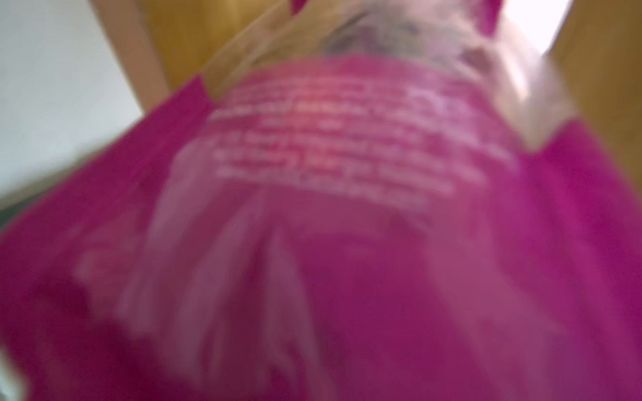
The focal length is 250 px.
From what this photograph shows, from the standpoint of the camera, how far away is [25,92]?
141 mm

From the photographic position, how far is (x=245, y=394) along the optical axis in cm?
7.6

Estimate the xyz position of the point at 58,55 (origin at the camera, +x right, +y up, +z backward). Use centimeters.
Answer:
(-16.9, 8.7, -15.4)

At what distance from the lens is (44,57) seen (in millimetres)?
147

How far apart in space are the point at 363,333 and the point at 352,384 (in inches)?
0.65

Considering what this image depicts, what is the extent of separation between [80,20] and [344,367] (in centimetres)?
25.1

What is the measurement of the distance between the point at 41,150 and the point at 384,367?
22.3cm

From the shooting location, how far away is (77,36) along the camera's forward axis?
16.2cm

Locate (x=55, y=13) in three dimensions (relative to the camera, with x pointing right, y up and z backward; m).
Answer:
(-0.166, 0.110, -0.150)

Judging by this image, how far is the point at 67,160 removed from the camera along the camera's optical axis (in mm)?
164

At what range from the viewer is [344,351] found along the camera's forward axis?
0.235ft

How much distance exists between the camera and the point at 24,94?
0.14 metres

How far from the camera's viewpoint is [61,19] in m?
0.15

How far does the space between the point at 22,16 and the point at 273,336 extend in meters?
0.22

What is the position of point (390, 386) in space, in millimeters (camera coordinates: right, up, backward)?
(20, -49, -71)

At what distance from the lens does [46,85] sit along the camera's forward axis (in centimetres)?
15.0
